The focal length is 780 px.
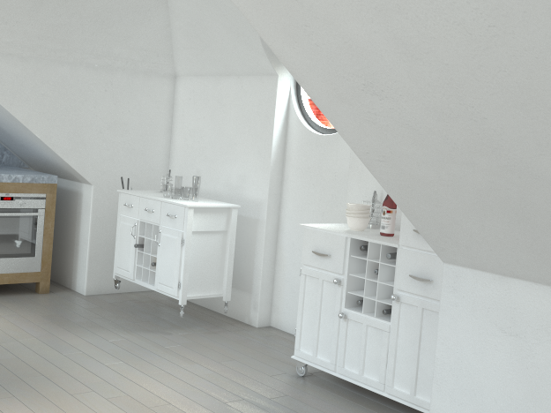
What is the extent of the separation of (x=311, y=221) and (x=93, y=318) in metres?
1.74

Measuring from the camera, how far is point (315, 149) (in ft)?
18.3

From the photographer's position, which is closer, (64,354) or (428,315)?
(428,315)

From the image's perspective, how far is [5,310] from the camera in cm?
574

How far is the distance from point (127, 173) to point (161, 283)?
1.31m

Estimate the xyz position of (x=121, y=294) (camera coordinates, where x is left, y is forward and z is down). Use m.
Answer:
(1.30, 6.60, 0.73)

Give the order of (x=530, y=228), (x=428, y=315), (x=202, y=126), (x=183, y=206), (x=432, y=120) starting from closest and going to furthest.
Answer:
(x=432, y=120) → (x=530, y=228) → (x=428, y=315) → (x=183, y=206) → (x=202, y=126)

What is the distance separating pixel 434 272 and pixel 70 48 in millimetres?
3497

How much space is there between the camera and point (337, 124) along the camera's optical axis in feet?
10.1

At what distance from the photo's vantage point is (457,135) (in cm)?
265

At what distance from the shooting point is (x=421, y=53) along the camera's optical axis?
2.36 m

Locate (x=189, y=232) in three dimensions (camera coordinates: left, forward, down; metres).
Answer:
(0.60, 5.45, 0.18)

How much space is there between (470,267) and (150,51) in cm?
370

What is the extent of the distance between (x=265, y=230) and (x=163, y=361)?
1382 mm

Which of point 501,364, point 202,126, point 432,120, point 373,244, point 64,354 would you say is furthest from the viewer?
point 202,126

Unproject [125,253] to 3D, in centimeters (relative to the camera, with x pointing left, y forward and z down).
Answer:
(115, 603, 36)

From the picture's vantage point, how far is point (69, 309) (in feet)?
19.5

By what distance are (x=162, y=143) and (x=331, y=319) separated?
2.82 m

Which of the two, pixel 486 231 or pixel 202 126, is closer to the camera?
pixel 486 231

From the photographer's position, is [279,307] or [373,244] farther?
[279,307]

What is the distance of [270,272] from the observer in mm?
5877

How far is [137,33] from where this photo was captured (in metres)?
6.07

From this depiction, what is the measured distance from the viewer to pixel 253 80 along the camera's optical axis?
5913 mm
